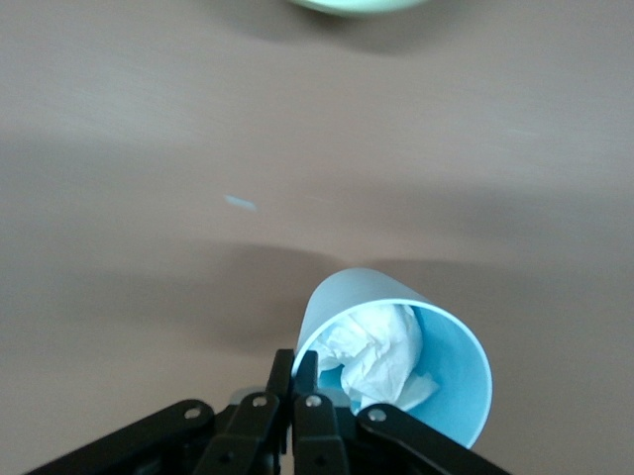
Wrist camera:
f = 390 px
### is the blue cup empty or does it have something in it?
it has a crumpled white tissue or cloth inside it.

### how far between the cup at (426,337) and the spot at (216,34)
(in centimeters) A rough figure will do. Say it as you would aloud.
twenty-one centimetres

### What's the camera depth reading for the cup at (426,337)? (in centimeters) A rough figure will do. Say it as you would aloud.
twenty-one centimetres

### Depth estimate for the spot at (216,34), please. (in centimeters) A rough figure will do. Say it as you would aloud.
twenty-two centimetres

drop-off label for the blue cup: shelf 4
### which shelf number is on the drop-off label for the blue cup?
the label says shelf 4.

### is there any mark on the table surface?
yes, there's a small pale blue streak on the otherwise plain surface.

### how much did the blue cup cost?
can't tell from the photo.

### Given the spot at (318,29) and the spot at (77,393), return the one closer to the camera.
the spot at (318,29)

